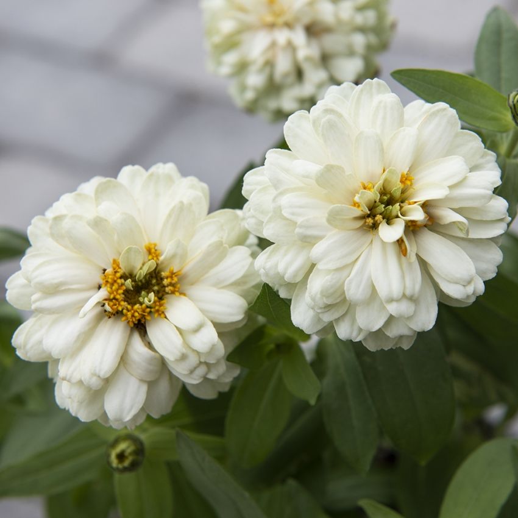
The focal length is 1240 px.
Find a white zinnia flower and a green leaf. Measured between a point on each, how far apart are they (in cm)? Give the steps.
White zinnia flower: pixel (376, 214), depth ≈ 28.5 cm
Green leaf: pixel (348, 405), depth ≈ 34.3 cm
Offset in the image plane ≈ 5.1 cm
Depth offset = 34.3 - 28.5 = 5.8 cm
Total distance = √(offset in the image plane² + depth offset²) = √(5.1² + 5.8²) = 7.7 cm
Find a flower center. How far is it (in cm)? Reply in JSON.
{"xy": [139, 288], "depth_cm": 30.2}
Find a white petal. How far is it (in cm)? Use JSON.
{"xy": [387, 270], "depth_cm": 27.7}
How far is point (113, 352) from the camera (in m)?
0.291
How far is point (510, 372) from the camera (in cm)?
40.6
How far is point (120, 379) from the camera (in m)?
0.294
